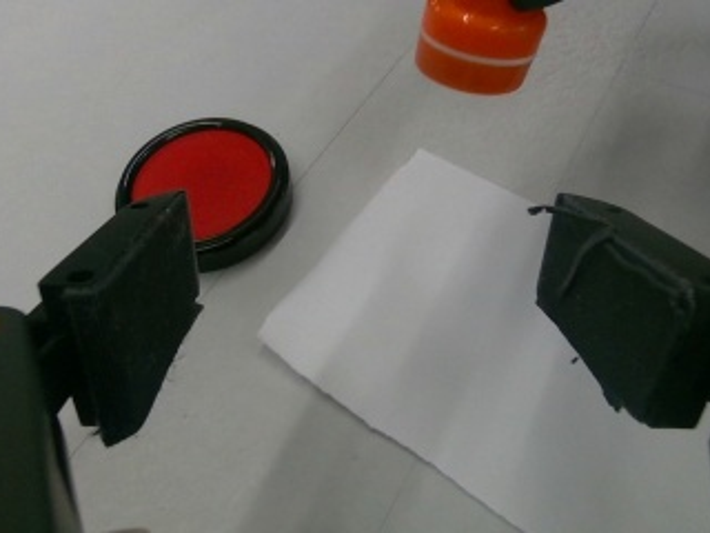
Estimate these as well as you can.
(1) i need the depth for the spot at pixel <89, 414>
Give it in centimeters. Leave out the unit.
Solution: 6.8
(2) What's the z-distance of the spot at pixel <460, 127> from the camera? Give it in centimeters. Leave out the unit.
Solution: 21.0
(3) Please tell me the depth of the spot at pixel <29, 434> as seen from the camera. Give it in centimeters. Leave out the unit.
Solution: 4.9
(4) Can you estimate how far the spot at pixel <29, 434> is from the spot at pixel <145, 489>? Give it in centimeters. Leave out the unit.
Solution: 11.1
